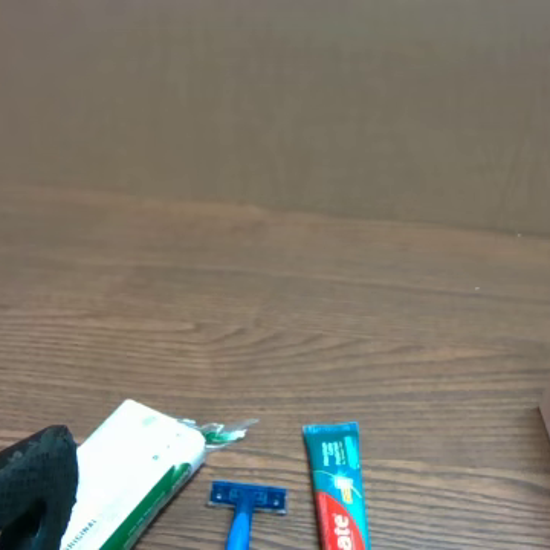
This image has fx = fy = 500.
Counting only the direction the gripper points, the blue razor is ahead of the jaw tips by 11.2cm.
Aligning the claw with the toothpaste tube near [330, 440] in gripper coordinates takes 0.4cm to the right and 14.8cm down.
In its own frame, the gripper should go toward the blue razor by 4.0cm to the left and 14.6cm down.
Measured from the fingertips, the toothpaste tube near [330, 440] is 21.4cm away.
